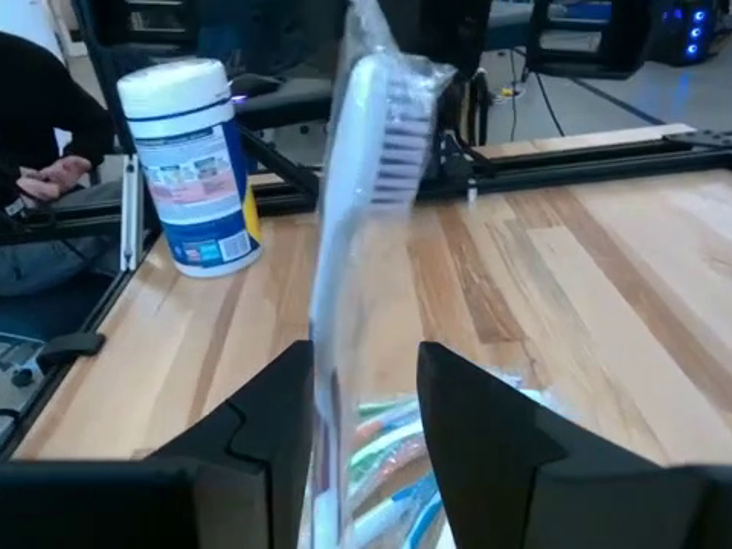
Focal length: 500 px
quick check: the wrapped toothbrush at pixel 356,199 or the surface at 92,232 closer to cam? wrapped toothbrush at pixel 356,199
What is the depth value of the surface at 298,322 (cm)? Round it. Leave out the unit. 46
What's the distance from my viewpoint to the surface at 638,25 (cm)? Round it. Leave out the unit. 17
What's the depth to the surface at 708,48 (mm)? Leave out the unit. 4848
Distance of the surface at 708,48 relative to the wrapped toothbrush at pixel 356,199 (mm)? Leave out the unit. 6057
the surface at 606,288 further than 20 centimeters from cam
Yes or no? Yes.
